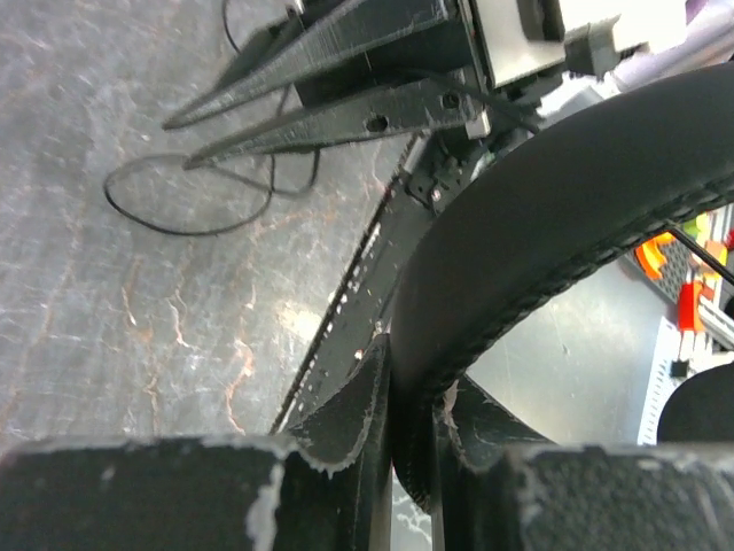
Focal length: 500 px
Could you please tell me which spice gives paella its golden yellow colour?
Saffron
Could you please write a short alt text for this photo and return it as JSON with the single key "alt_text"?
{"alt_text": "A gripper's dark jaws close on a curved, padded black band, with another gripper-like tool and a cable nearby."}
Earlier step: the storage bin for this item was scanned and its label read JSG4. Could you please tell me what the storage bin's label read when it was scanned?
The storage bin's label read JSG4.
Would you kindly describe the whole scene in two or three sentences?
A curved black padded band with a stitched edge is held between two dark, worn gripper jaws at the bottom of the view. Above it is another black mechanical tool with two pointed fingers, and a thin dark cable loops over a grey marbled surface. On the right are a smooth grey surface and some brightly coloured items in orange, red, yellow and green.
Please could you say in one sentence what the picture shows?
The picture shows a close-up of a gripper holding a curved black padded band, with a second two-fingered tool and colourful items in the background.
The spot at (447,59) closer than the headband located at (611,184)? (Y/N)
N
